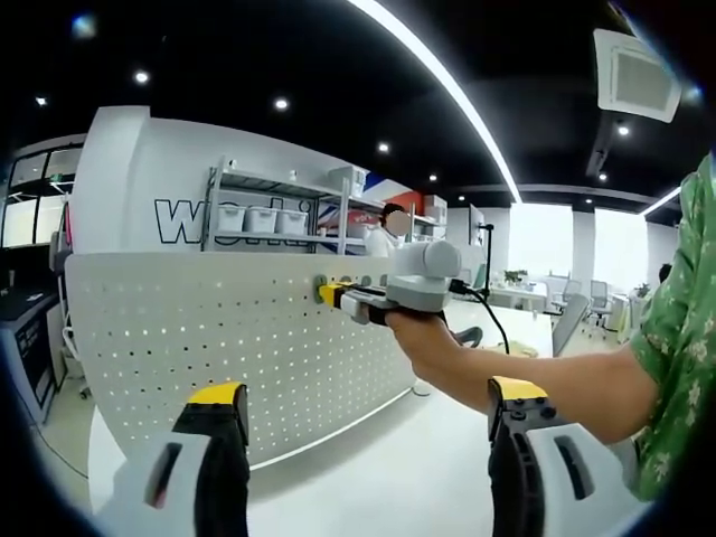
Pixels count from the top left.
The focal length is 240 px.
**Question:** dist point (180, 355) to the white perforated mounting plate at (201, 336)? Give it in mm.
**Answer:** 40 millimetres or so.

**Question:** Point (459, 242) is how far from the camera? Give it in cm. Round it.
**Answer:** It's 586 centimetres away.

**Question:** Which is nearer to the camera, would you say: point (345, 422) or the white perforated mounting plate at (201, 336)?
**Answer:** Should be the white perforated mounting plate at (201, 336).

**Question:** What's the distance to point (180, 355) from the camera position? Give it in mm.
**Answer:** The camera is 210 millimetres from point (180, 355).

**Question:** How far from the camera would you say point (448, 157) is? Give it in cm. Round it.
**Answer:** It's roughly 366 centimetres from the lens.

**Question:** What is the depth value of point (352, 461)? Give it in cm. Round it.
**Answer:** Its depth is about 34 centimetres.

